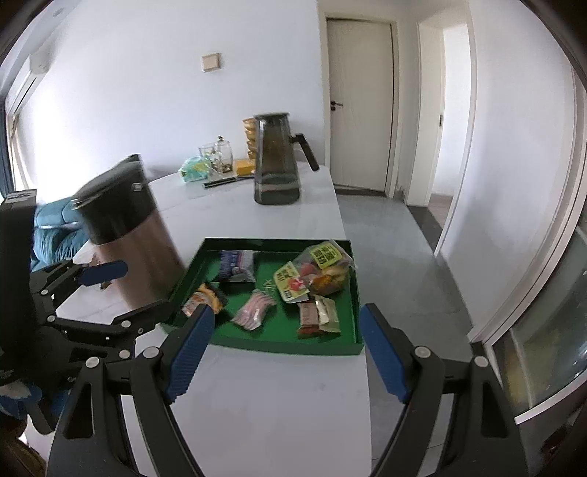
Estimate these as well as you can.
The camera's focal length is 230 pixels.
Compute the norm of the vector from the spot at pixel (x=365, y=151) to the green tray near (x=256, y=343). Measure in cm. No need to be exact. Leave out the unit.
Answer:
238
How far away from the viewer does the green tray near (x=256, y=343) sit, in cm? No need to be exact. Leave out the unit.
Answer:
28
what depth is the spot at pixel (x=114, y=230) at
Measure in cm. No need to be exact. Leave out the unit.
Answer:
24
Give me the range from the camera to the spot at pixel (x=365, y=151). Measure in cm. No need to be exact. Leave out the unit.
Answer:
217
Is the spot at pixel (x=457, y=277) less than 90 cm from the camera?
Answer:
no
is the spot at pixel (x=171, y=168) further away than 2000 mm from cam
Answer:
no
